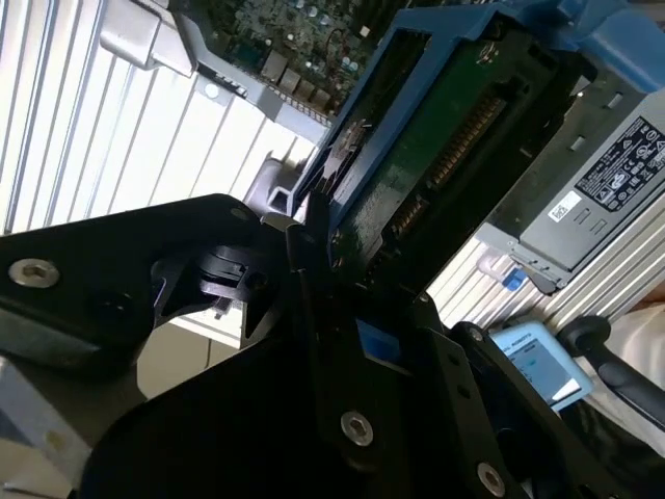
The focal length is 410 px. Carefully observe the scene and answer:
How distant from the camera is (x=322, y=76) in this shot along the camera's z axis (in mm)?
411

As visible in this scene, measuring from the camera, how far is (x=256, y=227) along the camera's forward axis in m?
0.112

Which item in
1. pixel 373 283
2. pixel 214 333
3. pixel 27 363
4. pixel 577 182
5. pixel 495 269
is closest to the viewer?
pixel 27 363

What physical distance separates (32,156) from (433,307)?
0.524 m

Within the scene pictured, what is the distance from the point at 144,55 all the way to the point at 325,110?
18.5 centimetres

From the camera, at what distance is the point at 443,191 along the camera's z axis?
0.105 metres

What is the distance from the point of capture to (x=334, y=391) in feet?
0.236

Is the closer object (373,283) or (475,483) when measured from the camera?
(475,483)

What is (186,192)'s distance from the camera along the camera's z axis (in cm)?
49.4

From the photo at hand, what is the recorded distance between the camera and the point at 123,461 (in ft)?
0.178

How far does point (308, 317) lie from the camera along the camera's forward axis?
86mm

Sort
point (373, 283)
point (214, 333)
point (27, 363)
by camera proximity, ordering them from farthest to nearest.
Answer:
point (214, 333) → point (373, 283) → point (27, 363)

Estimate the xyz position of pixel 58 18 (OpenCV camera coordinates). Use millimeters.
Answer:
(-267, -225, 399)

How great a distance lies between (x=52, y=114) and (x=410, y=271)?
0.489m

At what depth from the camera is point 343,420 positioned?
0.222 ft

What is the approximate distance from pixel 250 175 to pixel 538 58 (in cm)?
42.0

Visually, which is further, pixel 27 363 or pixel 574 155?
pixel 574 155

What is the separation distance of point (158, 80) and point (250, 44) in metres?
0.111

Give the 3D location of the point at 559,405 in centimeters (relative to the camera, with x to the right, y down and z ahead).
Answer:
(37.3, 25.8, 66.5)

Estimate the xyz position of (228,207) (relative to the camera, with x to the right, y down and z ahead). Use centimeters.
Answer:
(-2.7, -1.1, 10.9)

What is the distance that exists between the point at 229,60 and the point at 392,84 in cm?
18.8

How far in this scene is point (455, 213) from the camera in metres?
0.106

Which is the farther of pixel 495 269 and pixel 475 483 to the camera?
pixel 495 269
